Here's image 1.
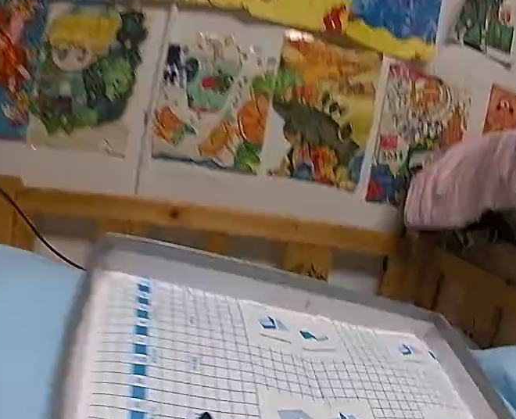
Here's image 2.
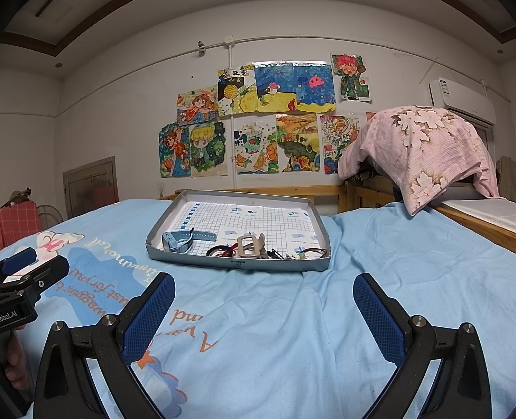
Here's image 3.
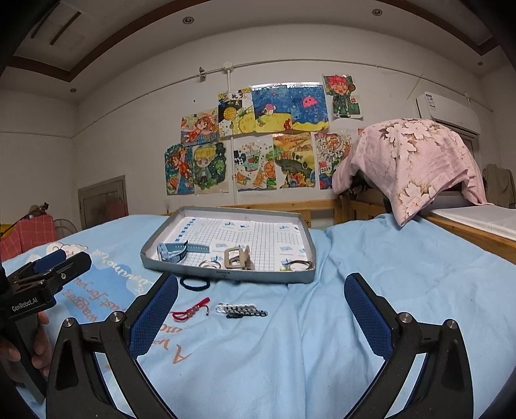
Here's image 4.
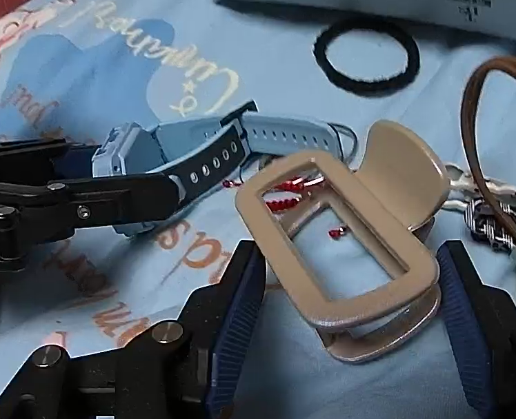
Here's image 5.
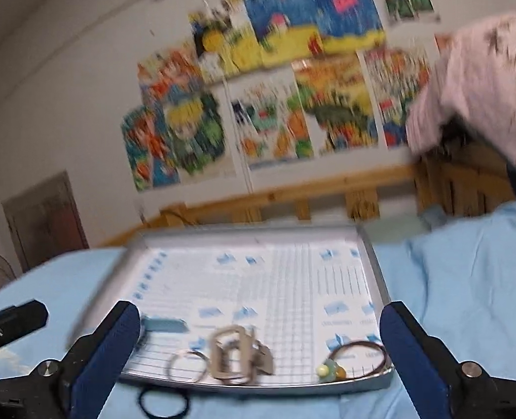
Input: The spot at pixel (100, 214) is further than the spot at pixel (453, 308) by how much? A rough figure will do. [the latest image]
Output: by 120 centimetres
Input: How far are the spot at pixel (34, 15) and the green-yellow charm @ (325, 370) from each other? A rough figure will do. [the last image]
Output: My estimate is 236 centimetres.
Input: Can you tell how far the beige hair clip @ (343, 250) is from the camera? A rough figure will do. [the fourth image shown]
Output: I'd say 13 centimetres.
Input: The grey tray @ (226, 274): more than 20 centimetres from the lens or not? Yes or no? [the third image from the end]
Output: yes
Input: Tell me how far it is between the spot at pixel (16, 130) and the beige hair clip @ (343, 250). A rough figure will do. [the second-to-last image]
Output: My estimate is 23 centimetres.
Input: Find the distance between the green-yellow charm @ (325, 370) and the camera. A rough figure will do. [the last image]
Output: It's 23 centimetres away.
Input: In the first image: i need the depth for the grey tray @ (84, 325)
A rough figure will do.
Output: Looks like 30 centimetres.
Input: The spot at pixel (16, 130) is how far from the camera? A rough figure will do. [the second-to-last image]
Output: I'd estimate 24 centimetres.
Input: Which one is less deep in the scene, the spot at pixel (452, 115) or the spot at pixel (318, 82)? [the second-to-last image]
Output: The spot at pixel (452, 115), I think.
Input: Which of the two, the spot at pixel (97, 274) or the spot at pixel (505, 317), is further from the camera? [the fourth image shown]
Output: The spot at pixel (97, 274).
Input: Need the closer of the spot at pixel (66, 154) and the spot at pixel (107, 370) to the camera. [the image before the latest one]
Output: The spot at pixel (107, 370) sits closer.
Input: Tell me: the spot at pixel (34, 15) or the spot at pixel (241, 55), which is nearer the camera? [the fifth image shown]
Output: Looks like the spot at pixel (241, 55).
